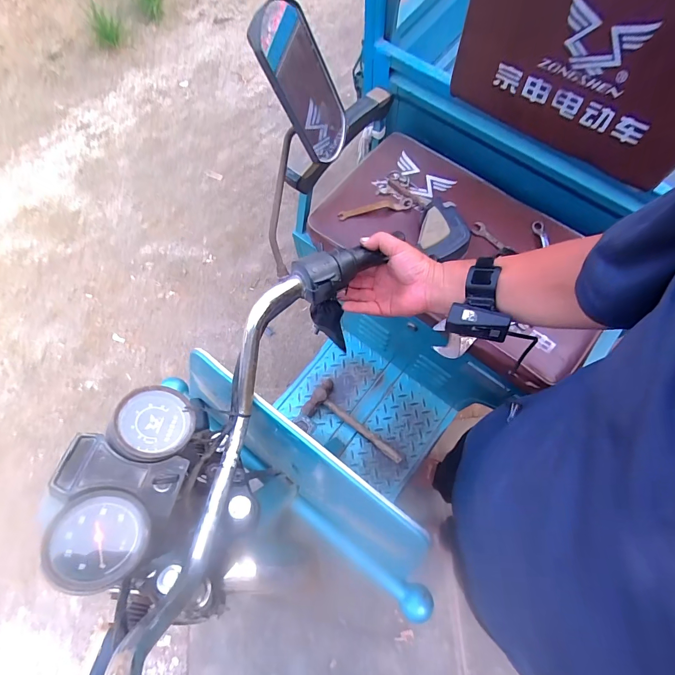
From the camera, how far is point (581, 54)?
544mm

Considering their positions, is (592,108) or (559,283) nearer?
(559,283)

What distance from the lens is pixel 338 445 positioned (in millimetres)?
974

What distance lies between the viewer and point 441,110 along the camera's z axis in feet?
2.56

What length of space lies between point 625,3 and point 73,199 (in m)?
1.86

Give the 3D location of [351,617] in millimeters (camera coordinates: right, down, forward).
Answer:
(45, 834, 1023)

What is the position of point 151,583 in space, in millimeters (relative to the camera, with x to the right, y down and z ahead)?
(-216, 288, 410)

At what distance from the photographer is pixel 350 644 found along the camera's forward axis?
39.52 inches

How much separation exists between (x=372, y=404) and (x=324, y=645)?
2.415 feet

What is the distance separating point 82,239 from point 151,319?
19.92 inches

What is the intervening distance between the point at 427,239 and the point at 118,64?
2081mm

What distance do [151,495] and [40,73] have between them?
7.916 ft

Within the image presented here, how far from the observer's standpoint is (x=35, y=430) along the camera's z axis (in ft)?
4.21

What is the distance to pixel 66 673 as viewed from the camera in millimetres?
1034

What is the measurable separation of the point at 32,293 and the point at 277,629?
152.2cm

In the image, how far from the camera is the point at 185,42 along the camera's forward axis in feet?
6.59

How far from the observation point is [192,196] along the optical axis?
5.234 feet

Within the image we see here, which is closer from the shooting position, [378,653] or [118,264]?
[378,653]

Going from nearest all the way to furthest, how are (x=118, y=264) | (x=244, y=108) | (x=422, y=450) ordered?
(x=422, y=450) < (x=118, y=264) < (x=244, y=108)

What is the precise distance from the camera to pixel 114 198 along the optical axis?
162.3 cm

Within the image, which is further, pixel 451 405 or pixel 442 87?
pixel 451 405

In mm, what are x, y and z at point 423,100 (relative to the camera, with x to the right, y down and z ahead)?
(180, -484, 785)

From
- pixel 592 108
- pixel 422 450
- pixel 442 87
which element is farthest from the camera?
pixel 422 450
